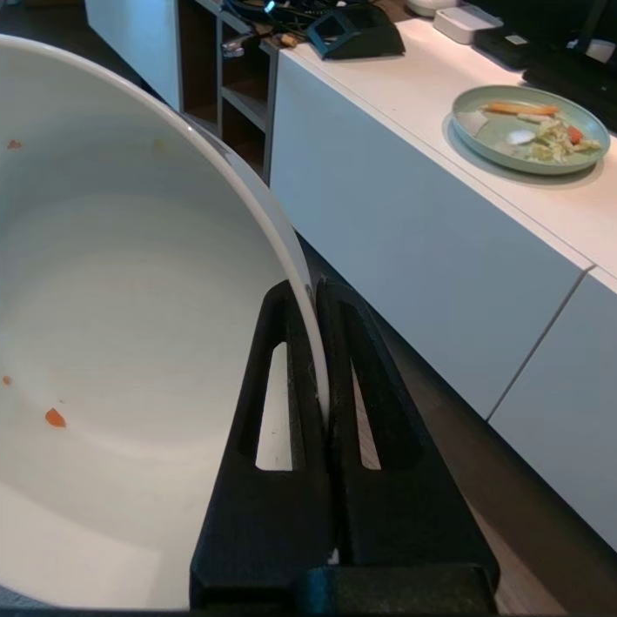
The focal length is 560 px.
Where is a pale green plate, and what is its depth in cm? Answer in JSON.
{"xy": [487, 144], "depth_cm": 70.3}
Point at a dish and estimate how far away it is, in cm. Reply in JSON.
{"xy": [499, 111], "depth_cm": 76.4}
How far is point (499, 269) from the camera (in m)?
0.667
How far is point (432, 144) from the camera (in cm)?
71.2
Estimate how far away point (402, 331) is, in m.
0.881
